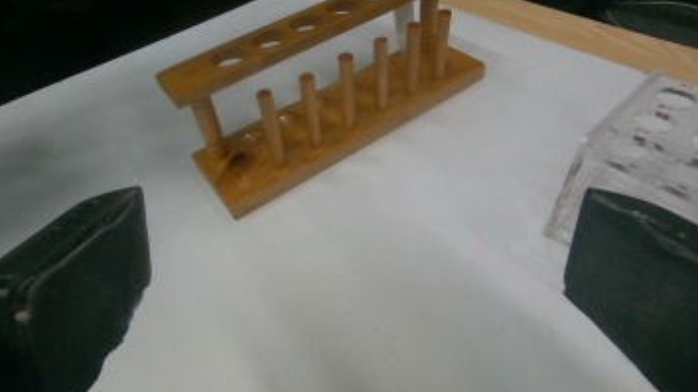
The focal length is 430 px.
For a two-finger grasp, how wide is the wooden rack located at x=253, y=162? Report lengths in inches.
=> It's about 4.1 inches across.
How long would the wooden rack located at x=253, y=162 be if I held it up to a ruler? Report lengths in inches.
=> Roughly 7.6 inches at its longest.
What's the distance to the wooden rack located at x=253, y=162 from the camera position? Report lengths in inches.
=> 12.0 inches, roughly.
